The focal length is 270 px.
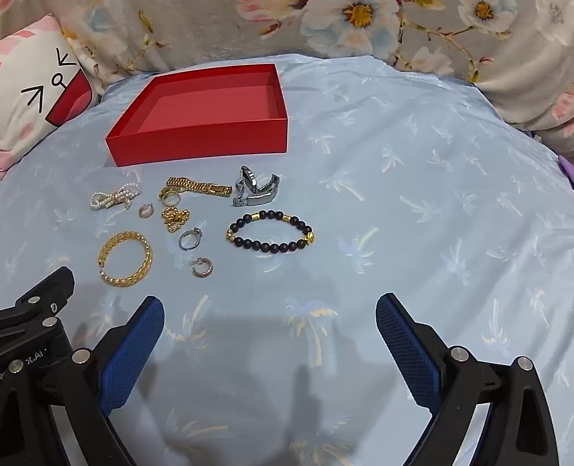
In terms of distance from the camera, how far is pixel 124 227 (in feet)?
0.809

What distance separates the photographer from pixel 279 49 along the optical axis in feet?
1.698

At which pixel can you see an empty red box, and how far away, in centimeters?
(200, 142), 30.7 centimeters

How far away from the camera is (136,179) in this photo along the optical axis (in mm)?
298

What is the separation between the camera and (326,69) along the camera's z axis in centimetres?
47.1

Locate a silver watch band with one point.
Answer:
[254, 191]

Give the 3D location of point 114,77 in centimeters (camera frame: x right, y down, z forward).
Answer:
(-45.6, -41.9, 52.3)

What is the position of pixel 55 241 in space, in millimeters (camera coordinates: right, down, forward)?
(-266, 13, 227)

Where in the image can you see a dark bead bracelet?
[271, 233]

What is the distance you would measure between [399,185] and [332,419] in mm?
258

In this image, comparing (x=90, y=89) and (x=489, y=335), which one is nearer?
(x=489, y=335)

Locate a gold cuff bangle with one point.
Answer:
(126, 259)

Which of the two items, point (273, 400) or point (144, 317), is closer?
point (144, 317)

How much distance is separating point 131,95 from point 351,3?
1.670 ft

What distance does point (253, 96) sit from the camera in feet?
1.456

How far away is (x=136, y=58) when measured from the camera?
49.5 cm

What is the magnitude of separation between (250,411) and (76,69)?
785mm

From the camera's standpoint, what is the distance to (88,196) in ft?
0.907

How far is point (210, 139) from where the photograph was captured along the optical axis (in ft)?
1.004

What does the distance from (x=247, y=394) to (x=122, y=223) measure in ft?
0.697
